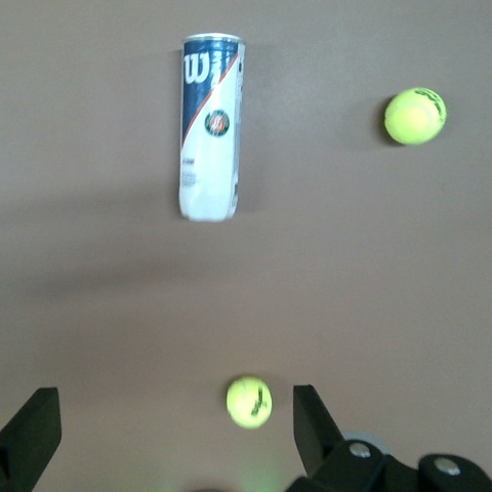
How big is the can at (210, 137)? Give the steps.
Real size ≈ 21.3 cm
Endpoints: (208, 221), (214, 32)
Size in the image = sqrt((214 - 208)^2 + (221 - 32)^2) = 189 px
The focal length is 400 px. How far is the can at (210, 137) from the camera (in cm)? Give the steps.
Distance from the camera = focal length * real size / size in the image = 400 * 21.3 / 189 = 45.1 cm
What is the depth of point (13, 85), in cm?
50.4
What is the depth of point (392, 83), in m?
0.50
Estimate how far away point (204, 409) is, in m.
0.63
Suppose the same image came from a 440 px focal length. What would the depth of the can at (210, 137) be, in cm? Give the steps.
Distance from the camera = focal length * real size / size in the image = 440 * 21.3 / 189 = 49.6 cm
